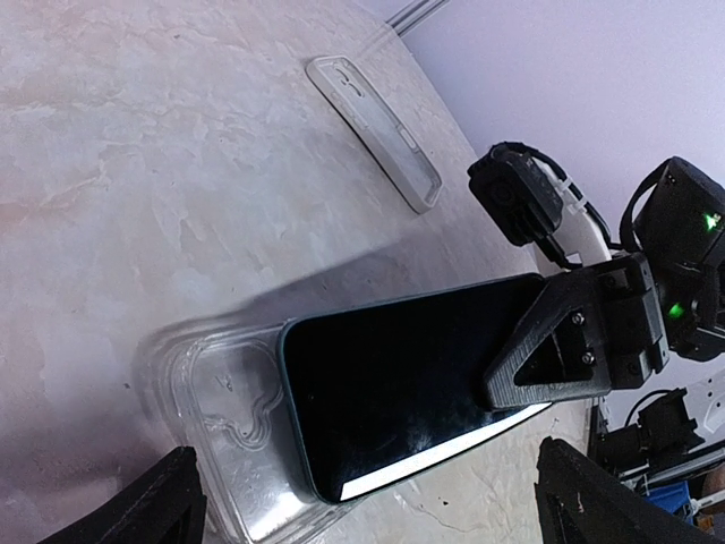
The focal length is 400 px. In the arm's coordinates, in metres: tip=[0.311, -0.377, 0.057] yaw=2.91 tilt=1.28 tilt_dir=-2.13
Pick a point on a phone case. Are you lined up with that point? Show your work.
Phone case: pixel (221, 438)
Where the gripper would land if lowered straight down: (264, 486)
Gap right in the picture ≈ -0.019 m
Gap up in the picture ≈ 0.013 m
Picture right, in the arm's axes = (cos(yaw), sin(yaw)) = (cos(2.91), sin(2.91)) = (-0.973, 0.230)
Picture up, in the arm's axes = (-sin(yaw), cos(yaw)) = (-0.230, -0.973)
Move = gap right × picture right + gap up × picture up = -0.019 × (-0.973, 0.230) + 0.013 × (-0.230, -0.973) = (0.015, -0.017) m
Target = tip + move = (0.311, -0.377) + (0.015, -0.017) = (0.326, -0.394) m
Distance to move = √(0.015² + (-0.017)²) = 0.023 m
Lined up (within 0.02 m)? 0.023 ≥ 0.02, so no
